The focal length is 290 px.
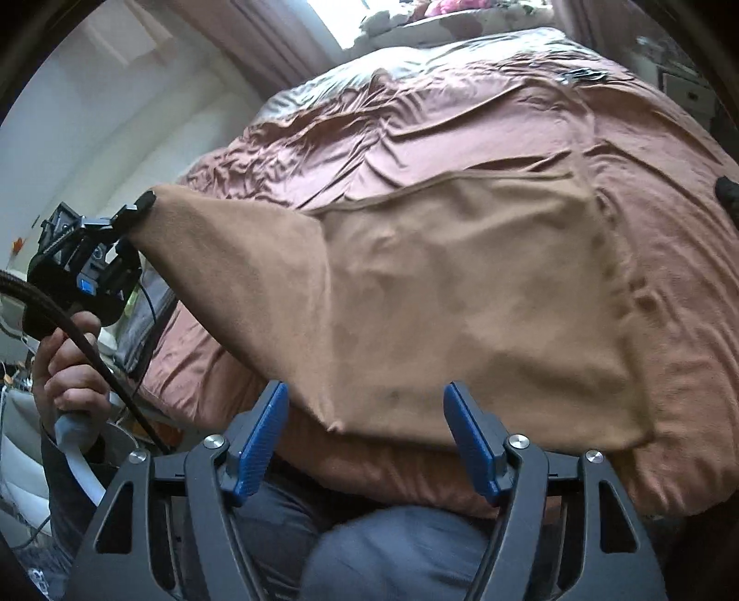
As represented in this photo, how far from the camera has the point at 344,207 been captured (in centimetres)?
37.4

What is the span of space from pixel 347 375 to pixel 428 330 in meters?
0.075

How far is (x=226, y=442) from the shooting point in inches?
2.84

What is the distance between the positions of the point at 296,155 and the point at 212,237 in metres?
0.585

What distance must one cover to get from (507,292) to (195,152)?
4.842 feet

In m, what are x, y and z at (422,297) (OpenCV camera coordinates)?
(0.048, -0.013, 0.243)

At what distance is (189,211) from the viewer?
19.3 centimetres

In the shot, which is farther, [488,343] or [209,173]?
[209,173]

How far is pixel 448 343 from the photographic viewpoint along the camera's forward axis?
206 millimetres

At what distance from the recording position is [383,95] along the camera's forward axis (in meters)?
0.603

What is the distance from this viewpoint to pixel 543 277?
0.197 m

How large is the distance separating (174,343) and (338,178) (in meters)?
0.422

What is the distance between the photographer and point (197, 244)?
197 mm

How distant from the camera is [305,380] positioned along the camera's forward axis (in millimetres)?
232

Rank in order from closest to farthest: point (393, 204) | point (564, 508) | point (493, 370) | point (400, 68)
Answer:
point (564, 508), point (493, 370), point (393, 204), point (400, 68)

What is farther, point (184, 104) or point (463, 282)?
point (184, 104)

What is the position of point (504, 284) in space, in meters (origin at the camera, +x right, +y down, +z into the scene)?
(0.109, -0.022, 0.212)
